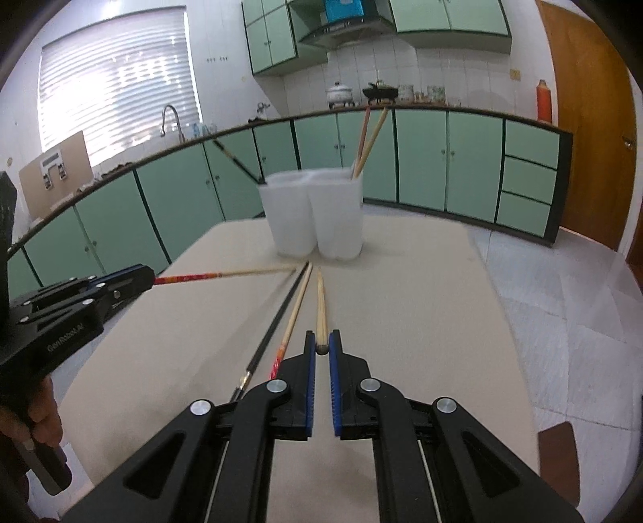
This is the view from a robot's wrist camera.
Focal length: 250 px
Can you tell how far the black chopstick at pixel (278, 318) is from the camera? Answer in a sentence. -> In camera coordinates, the black chopstick at pixel (278, 318) has a depth of 283 mm.
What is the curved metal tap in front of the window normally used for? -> It is normally used for dispensing water at a sink.
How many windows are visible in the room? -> There is one window visible.
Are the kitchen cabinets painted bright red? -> No, they are green.
